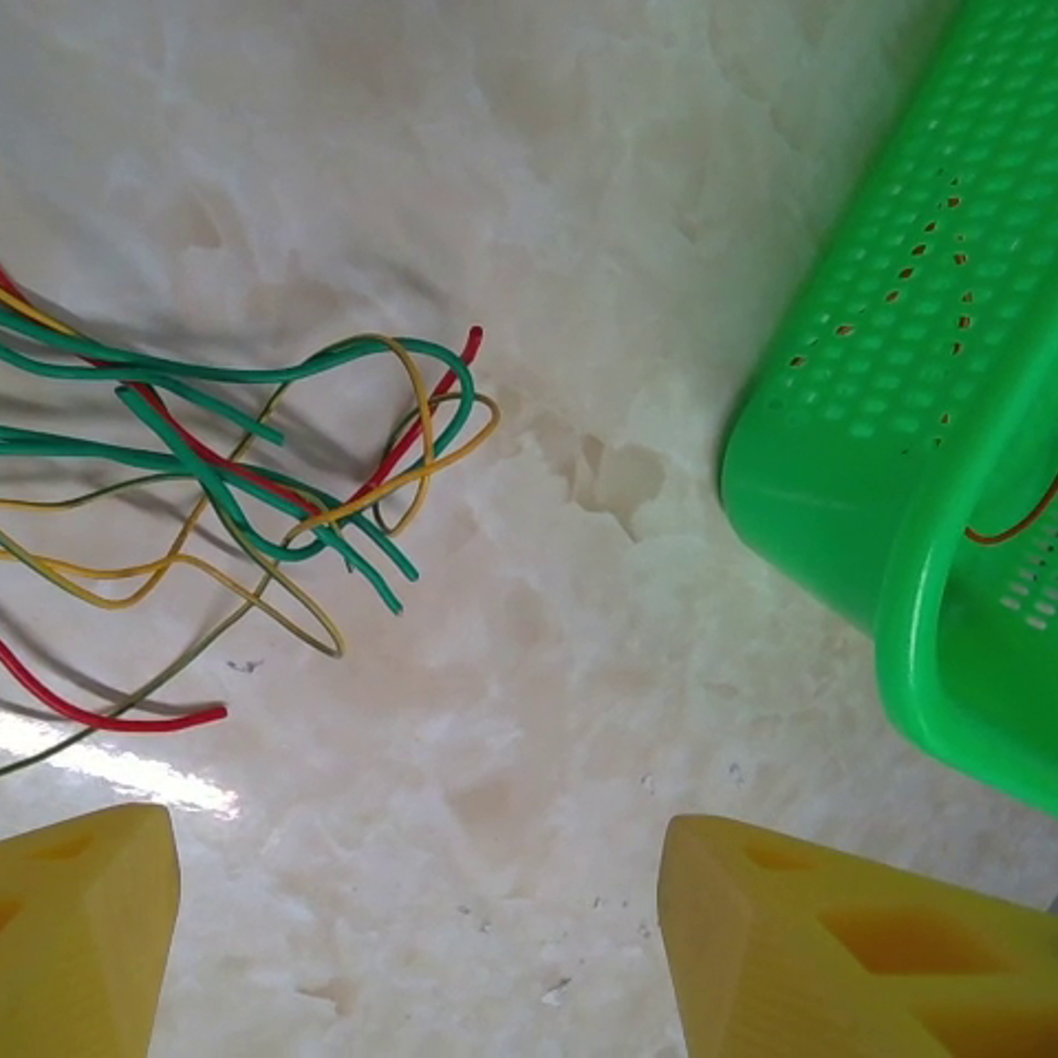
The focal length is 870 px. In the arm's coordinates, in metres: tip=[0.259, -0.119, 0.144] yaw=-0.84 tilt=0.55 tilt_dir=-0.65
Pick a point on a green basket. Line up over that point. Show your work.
Green basket: at (935, 364)
Where the gripper would land: (123, 511)
Gap right in the picture ~ 0.187 m
Gap up in the picture ~ 0.030 m
Picture right, in the arm's axes = (cos(yaw), sin(yaw)) = (cos(-0.84), sin(-0.84)) = (0.667, -0.745)
Picture up, in the arm's axes = (-sin(yaw), cos(yaw)) = (0.745, 0.667)
Move = gap right * picture right + gap up * picture up = 0.187 * (0.667, -0.745) + 0.030 * (0.745, 0.667) = (0.147, -0.119) m
Target = tip + move = (0.259, -0.119) + (0.147, -0.119) = (0.406, -0.238) m
Length of the move = sqrt(0.147**2 + (-0.119)**2) = 0.189 m
Lined up before the move (within 0.02 m)? 0.189 >= 0.02, so no
